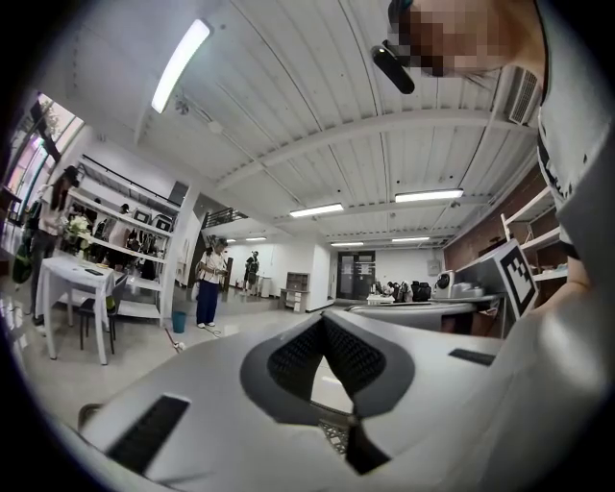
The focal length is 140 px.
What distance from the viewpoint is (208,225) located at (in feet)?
16.025

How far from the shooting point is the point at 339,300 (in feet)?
16.227

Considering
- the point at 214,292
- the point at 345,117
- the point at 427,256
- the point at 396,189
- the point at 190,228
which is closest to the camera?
the point at 345,117

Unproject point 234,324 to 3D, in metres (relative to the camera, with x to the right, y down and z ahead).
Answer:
(-1.377, 1.369, 2.119)

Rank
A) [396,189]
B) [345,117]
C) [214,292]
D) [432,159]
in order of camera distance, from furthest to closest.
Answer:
[396,189] > [214,292] > [432,159] > [345,117]

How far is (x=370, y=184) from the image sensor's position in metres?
2.319

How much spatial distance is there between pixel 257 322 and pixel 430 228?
496.8 cm

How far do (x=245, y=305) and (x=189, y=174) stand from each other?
9.470 feet

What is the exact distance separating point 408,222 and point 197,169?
16.313ft

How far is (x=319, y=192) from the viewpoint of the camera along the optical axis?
8.967ft

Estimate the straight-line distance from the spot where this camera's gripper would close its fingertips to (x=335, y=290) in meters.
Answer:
5.259

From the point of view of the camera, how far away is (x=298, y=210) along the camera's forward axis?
275.0 cm

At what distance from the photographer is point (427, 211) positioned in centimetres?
283.9

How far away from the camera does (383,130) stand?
1.224 m

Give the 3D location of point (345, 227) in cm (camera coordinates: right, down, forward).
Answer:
(89.8, -51.8, 427.4)

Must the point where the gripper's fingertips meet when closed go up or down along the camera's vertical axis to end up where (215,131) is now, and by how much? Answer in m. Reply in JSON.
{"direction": "up", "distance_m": 1.327}

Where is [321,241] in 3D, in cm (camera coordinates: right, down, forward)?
(18.9, -9.0, 453.2)

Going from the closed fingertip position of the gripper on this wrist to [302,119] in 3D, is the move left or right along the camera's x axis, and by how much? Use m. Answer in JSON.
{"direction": "left", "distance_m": 0.156}

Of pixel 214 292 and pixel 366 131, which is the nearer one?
pixel 366 131

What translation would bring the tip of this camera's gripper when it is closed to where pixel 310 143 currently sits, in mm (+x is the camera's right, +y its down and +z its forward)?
(-62, -1249, 1406)

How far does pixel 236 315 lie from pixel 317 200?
2932 mm

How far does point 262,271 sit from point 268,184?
2880 mm

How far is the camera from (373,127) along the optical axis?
121.3 cm

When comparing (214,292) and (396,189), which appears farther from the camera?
(396,189)

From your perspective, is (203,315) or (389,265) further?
(389,265)

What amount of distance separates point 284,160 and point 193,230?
3.328 m

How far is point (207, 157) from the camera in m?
1.831
